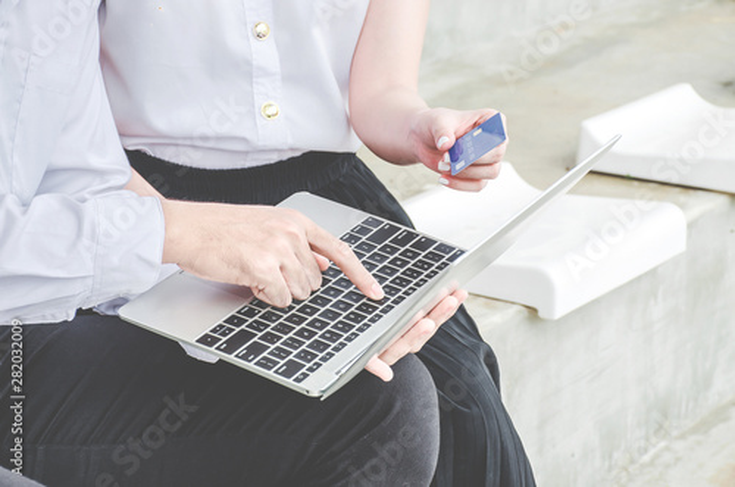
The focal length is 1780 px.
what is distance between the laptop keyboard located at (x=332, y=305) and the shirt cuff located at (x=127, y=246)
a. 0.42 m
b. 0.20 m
b

